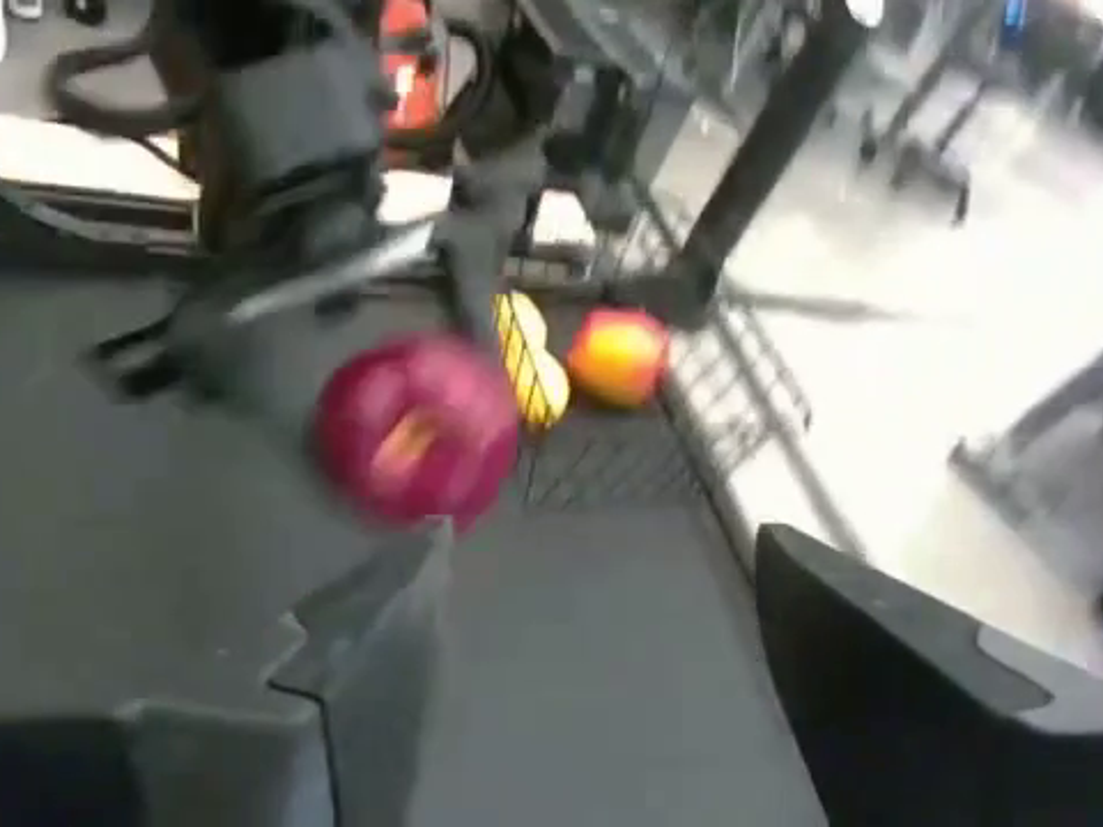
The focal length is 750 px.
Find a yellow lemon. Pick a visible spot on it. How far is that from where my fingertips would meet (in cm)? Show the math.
Where the fingertips would meet: pixel (613, 544), depth ≈ 10.9 cm
Yellow lemon: pixel (538, 375), depth ≈ 57.2 cm
Forward = object depth − fingertip depth = 57.2 − 10.9 = 46.3 cm
Right of the fingertips ≈ -1.2 cm
Down from the fingertips ≈ -5.0 cm
Distance = √(forward² + right² + down²) = √(46.3² + (-1.2)² + (-5.0)²) = 46.6 cm
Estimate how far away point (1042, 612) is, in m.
2.06
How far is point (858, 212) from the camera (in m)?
3.44
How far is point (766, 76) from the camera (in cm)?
392.8
